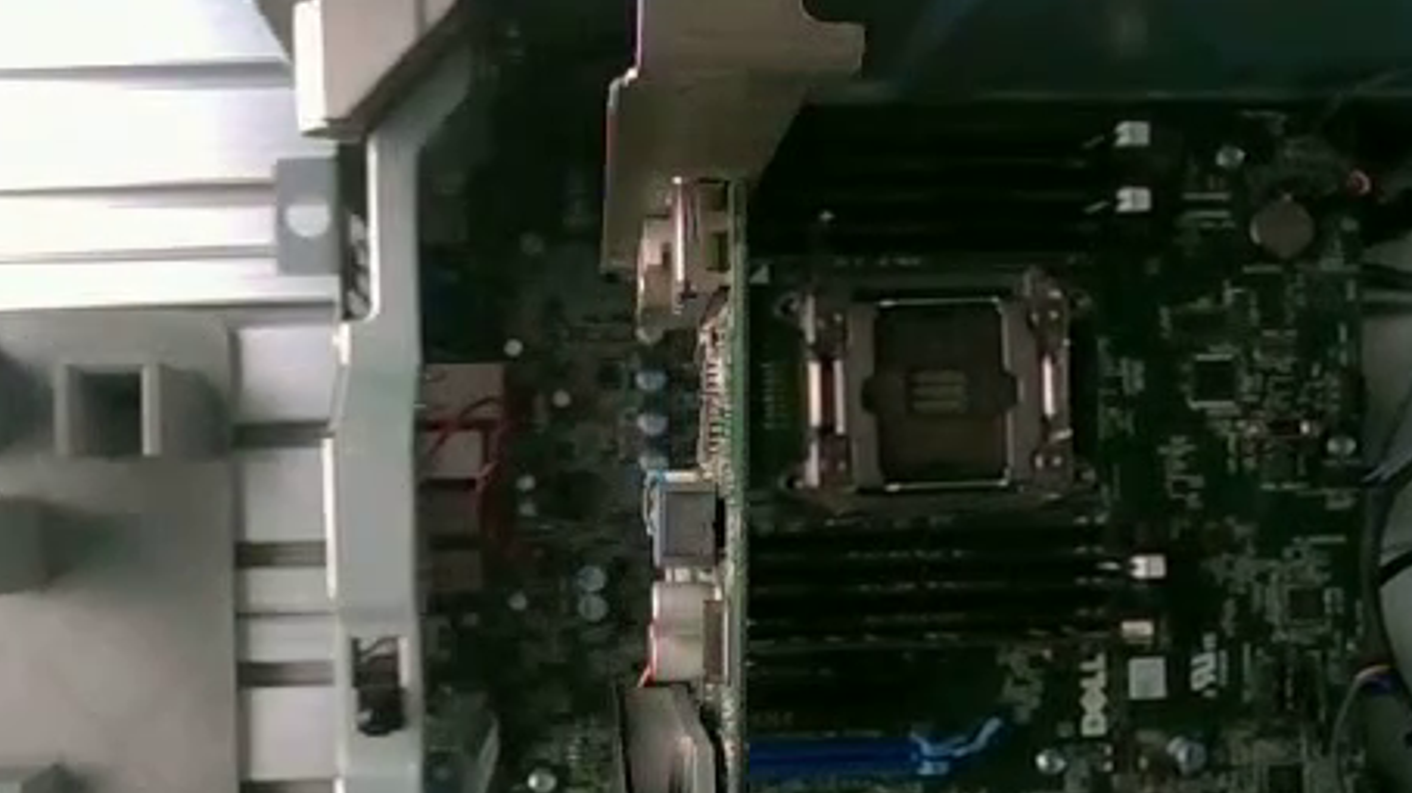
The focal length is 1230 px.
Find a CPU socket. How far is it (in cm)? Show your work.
Pixel: (931, 371)
Opposite edges: (805, 386), (1069, 381)
Apparent span = √((1069 - 805)² + (386 - 381)²) = 264 px
True span ≈ 8.5 cm
Distance = focal length × true span / apparent span = 1230 × 8.5 / 264 = 39.6 cm
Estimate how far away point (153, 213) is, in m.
0.406
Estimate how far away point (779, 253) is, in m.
0.392
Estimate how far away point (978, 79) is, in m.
0.370
